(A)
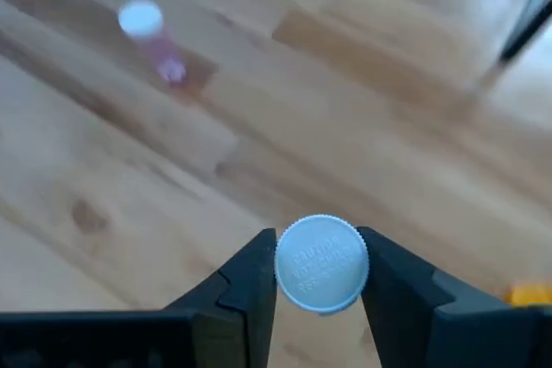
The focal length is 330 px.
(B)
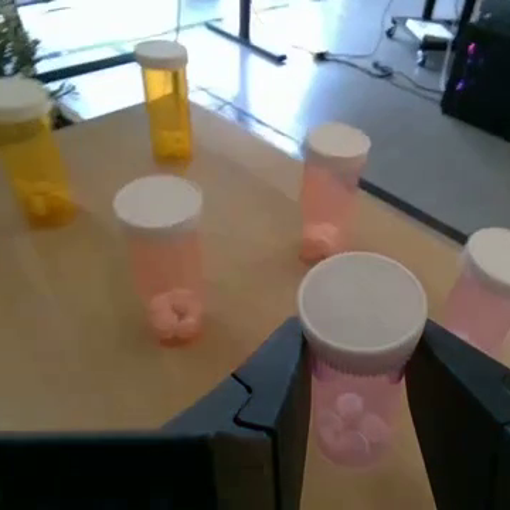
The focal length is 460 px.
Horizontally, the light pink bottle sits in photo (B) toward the right.
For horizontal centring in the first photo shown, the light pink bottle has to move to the right.
